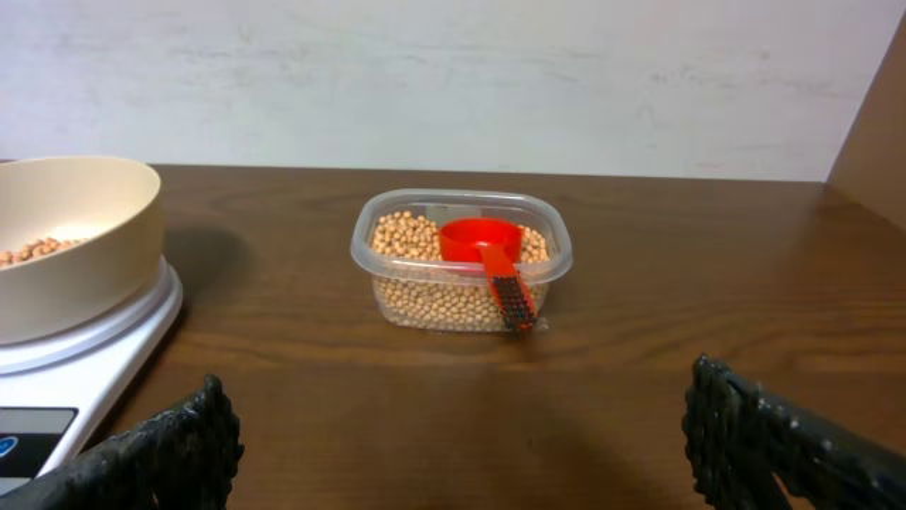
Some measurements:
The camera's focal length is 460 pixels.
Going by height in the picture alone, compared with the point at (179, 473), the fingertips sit higher.
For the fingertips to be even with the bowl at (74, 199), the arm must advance 0.268 metres.
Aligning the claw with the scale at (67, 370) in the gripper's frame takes 0.234 metres left and 0.110 metres down.
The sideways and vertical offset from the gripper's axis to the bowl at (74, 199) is 0.295 metres left and 0.039 metres down.
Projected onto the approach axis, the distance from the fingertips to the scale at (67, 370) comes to 0.150 metres.
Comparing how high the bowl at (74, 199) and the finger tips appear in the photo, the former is higher.
